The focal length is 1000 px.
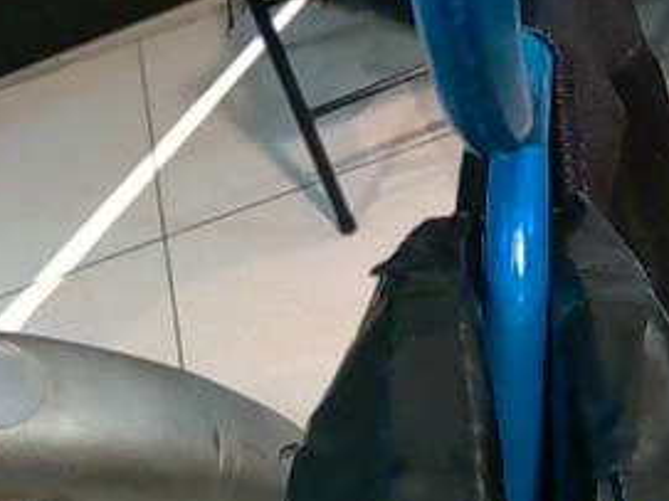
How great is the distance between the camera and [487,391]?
0.075m

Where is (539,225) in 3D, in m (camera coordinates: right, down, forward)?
(0.018, -0.002, 0.086)

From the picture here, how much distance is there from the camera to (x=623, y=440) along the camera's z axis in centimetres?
6.8

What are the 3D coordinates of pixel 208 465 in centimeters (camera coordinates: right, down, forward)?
(-5.8, 9.9, 48.8)

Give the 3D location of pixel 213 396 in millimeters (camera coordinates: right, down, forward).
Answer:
(-58, 70, 511)

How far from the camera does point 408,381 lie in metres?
0.076

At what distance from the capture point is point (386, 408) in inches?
2.94

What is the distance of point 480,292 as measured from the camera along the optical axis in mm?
86

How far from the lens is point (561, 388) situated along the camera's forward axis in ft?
0.260

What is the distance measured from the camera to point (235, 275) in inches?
46.83

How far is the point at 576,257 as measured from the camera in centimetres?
8.5

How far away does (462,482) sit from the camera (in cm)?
6.7
